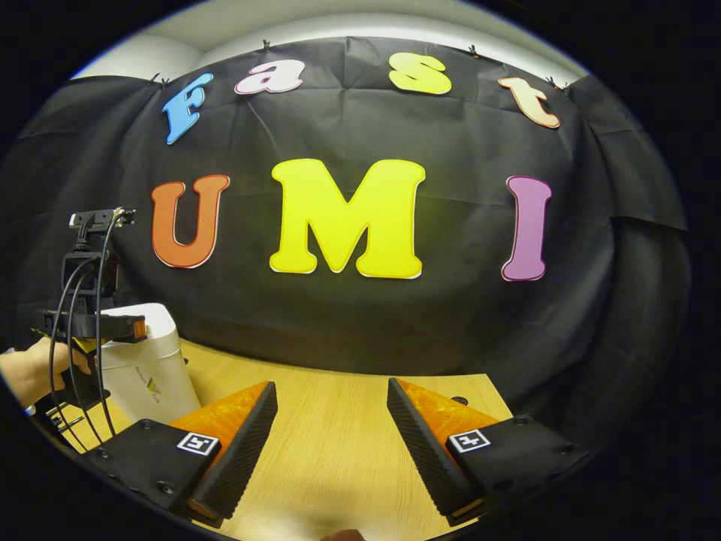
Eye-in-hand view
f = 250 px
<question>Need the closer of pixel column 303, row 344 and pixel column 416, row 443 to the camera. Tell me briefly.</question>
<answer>It's pixel column 416, row 443.</answer>
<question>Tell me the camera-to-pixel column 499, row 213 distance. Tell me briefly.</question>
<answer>50.6 centimetres.</answer>
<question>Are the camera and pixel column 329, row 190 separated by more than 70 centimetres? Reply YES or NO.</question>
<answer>NO</answer>
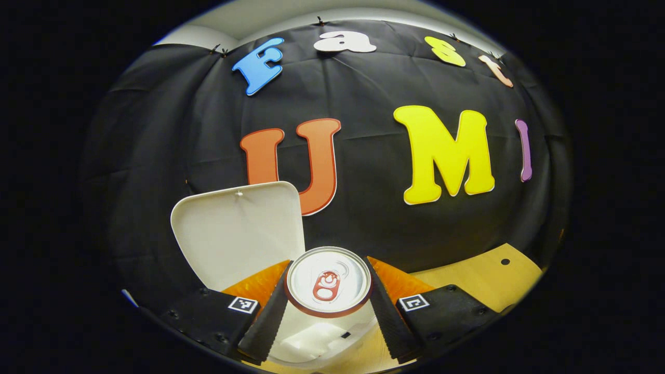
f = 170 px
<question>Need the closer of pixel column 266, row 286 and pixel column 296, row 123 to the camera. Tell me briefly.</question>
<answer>It's pixel column 266, row 286.</answer>
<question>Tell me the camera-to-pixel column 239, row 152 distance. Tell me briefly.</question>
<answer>43.6 centimetres.</answer>
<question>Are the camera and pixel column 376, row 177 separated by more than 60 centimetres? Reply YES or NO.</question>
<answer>NO</answer>
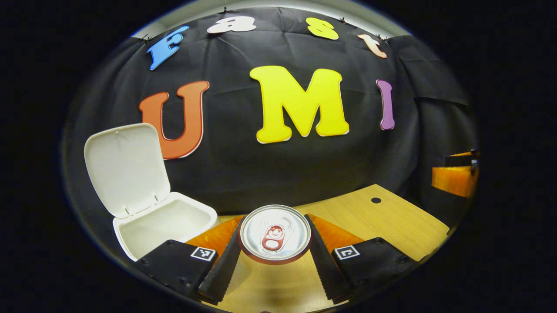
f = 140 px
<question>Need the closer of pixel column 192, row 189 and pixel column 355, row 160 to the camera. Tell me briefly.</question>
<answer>It's pixel column 192, row 189.</answer>
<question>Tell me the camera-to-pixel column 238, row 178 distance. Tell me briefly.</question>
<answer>42.6 centimetres.</answer>
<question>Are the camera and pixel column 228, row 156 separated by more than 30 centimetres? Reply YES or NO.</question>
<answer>YES</answer>
